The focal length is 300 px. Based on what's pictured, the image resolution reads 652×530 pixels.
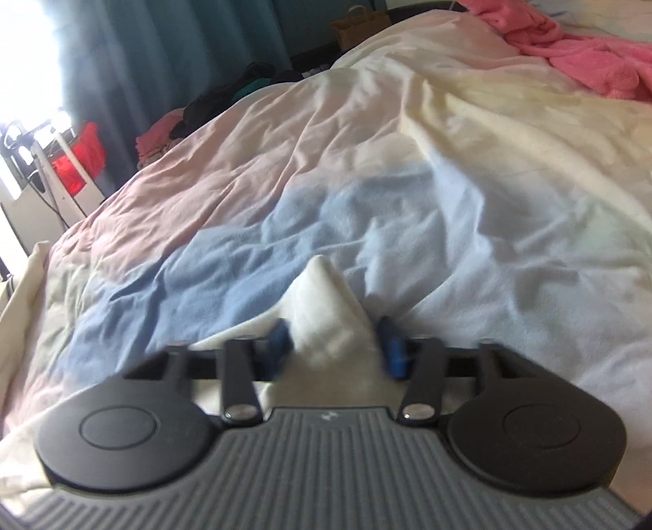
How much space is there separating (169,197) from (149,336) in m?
0.227

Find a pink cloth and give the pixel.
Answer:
(578, 44)

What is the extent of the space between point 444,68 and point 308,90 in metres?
0.213

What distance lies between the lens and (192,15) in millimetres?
964

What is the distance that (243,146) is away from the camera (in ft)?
1.242

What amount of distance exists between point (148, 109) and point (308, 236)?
4.675 feet

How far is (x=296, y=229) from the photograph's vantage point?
0.794 ft

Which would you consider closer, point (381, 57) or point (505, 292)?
point (505, 292)

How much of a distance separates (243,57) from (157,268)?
4.432 ft

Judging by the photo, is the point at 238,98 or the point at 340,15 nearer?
the point at 238,98

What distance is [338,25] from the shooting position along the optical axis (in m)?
1.070

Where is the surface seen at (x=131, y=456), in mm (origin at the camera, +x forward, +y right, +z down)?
(37, -37, 37)

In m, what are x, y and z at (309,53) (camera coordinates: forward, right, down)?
(1.269, -0.112, -0.998)

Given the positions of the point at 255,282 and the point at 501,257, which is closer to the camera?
the point at 501,257

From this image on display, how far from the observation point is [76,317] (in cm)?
26.2

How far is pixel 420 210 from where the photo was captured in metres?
0.214

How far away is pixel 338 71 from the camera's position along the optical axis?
0.452 meters

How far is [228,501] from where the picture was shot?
0.108 feet
